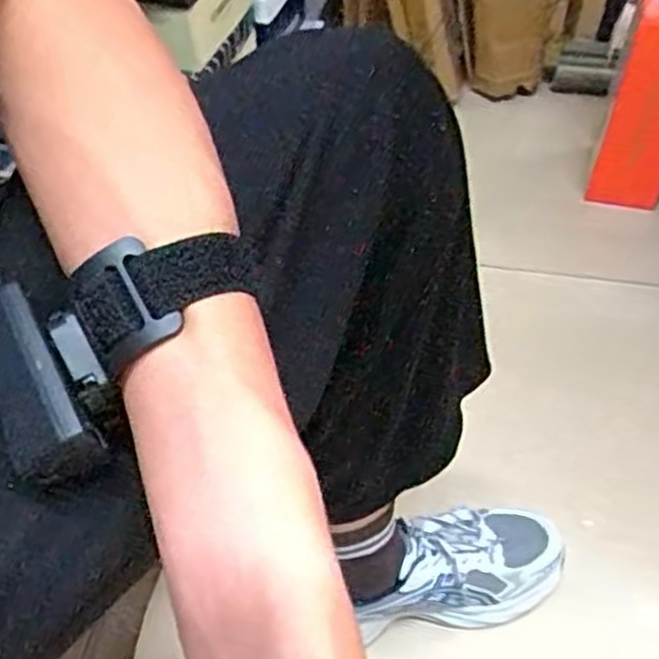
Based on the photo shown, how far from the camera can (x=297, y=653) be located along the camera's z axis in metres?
0.189

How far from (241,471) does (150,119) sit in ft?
0.407

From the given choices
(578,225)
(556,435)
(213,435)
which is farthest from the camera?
(578,225)

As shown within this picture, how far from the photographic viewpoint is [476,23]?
1.259 m

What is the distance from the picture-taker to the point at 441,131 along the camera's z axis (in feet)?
1.310

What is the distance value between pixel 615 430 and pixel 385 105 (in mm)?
635

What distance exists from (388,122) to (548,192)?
2.684 feet

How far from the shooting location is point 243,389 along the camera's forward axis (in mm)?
219

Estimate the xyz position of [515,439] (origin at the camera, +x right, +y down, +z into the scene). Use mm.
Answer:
(220, 132, 890)

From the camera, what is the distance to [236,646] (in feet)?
0.650

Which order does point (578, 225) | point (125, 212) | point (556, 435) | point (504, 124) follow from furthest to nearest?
point (504, 124), point (578, 225), point (556, 435), point (125, 212)

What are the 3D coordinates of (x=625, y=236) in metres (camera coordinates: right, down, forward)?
(0.422, -0.131, 1.101)

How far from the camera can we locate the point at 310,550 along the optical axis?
0.650 feet

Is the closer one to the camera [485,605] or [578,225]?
[485,605]

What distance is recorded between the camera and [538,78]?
1.295 metres

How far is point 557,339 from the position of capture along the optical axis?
0.991 m

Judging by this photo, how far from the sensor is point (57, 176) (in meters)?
0.255

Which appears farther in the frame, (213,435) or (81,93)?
(81,93)

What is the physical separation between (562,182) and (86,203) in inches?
40.75

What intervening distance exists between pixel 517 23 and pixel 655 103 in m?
0.259

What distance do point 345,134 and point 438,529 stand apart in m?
0.384

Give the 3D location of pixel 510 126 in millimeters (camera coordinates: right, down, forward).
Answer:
(292, -328, 1259)

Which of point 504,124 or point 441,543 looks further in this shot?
point 504,124
